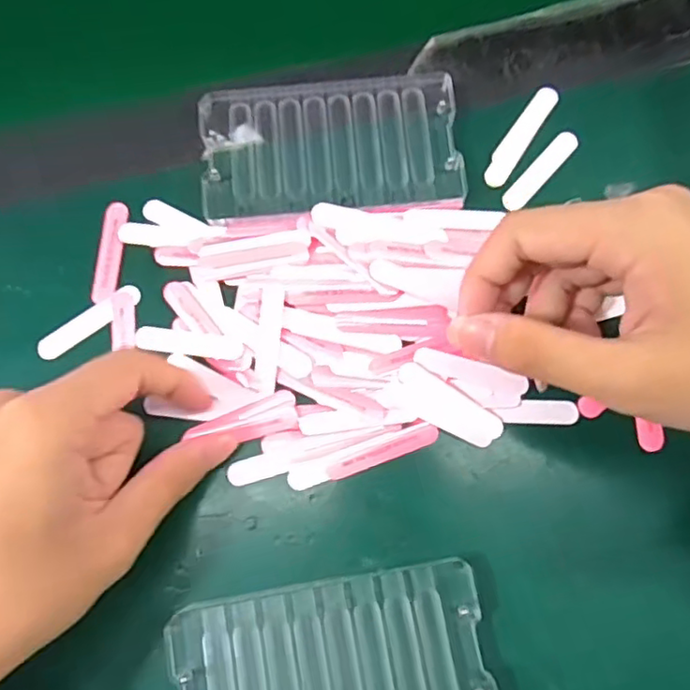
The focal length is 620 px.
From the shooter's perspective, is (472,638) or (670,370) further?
(472,638)

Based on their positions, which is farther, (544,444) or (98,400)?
(544,444)

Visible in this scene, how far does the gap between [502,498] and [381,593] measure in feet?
0.21

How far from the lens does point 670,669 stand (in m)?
0.25

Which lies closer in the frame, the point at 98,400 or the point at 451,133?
the point at 98,400

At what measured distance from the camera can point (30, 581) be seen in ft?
0.64

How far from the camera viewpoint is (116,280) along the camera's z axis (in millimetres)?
288

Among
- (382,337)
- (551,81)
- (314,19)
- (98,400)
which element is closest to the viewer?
(98,400)

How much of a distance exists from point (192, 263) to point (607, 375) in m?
0.18

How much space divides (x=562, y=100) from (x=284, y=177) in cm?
14.5

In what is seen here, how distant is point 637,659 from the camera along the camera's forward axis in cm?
24.7

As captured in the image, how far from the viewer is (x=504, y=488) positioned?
261 mm

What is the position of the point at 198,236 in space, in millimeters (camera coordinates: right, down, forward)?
(-69, -51, 289)

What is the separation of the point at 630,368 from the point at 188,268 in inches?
7.55

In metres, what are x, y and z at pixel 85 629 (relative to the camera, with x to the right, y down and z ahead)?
(-0.104, 0.114, 0.248)

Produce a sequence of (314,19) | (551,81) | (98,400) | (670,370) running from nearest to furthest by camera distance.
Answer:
(670,370)
(98,400)
(551,81)
(314,19)

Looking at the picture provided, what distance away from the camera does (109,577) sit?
0.22 metres

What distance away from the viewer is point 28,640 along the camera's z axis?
0.20 m

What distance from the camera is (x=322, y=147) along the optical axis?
293 mm

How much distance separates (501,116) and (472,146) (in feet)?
0.08

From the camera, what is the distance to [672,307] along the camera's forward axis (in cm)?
19.1

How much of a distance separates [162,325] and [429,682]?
0.18 meters

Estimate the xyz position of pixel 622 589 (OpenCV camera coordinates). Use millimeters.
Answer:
(114, 100, 253)
